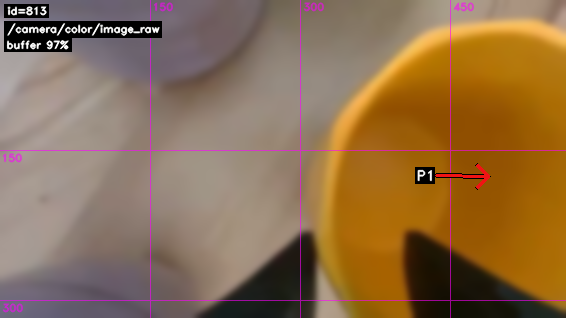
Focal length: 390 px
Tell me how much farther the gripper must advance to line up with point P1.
4.5 cm
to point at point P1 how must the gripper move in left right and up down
5.1 cm to the right, then 0.4 cm up
